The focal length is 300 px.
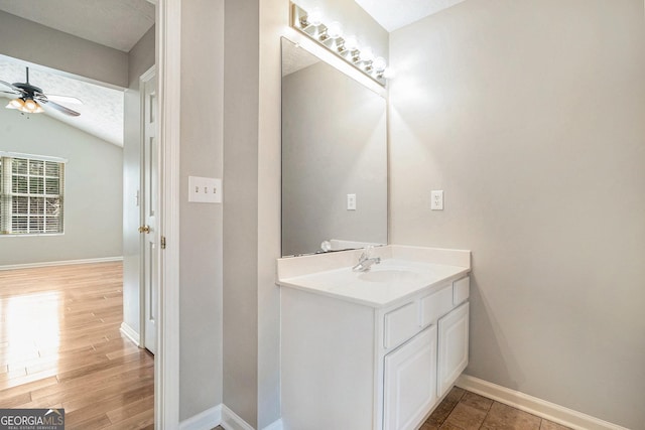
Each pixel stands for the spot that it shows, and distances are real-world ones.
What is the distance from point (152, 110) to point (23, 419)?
6.53 ft

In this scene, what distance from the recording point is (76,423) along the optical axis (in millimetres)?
1500

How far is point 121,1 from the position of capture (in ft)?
6.48

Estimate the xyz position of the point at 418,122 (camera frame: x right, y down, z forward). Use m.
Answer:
(0.66, -0.63, 2.02)

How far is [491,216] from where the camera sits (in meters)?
1.73

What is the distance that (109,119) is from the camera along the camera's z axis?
4898mm

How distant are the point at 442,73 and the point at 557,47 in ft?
1.91

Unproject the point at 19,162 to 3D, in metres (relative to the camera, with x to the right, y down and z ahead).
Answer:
(-5.73, -0.99, 5.62)

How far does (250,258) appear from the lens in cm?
138

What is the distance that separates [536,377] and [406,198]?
1.24 meters

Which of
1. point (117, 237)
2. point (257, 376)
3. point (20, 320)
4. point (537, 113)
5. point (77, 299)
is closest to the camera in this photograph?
point (257, 376)

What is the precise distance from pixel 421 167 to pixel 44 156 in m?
7.20

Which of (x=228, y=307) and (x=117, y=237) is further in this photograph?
(x=117, y=237)

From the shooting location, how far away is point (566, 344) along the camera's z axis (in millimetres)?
1522

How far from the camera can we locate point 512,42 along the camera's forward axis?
167 cm

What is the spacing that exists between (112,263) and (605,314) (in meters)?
7.65

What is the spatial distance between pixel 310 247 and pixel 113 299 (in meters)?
3.35

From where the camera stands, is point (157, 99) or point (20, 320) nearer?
point (157, 99)

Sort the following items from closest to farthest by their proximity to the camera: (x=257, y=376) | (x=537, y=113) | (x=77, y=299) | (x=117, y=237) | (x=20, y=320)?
(x=257, y=376), (x=537, y=113), (x=20, y=320), (x=77, y=299), (x=117, y=237)

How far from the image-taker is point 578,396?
1.49 metres

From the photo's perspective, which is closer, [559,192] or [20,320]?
[559,192]

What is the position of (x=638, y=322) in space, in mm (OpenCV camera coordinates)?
(1444, 493, 1356)

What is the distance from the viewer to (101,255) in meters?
6.41
